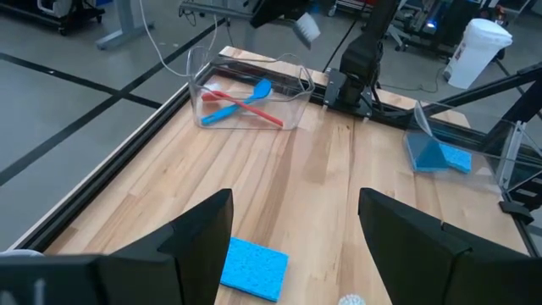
[INFO] end effector approach offset of the blue sponge at 255,266: 20 cm
[INFO] TCP aim correction toward the blue sponge at 255,266: left by 3 cm; down by 21 cm
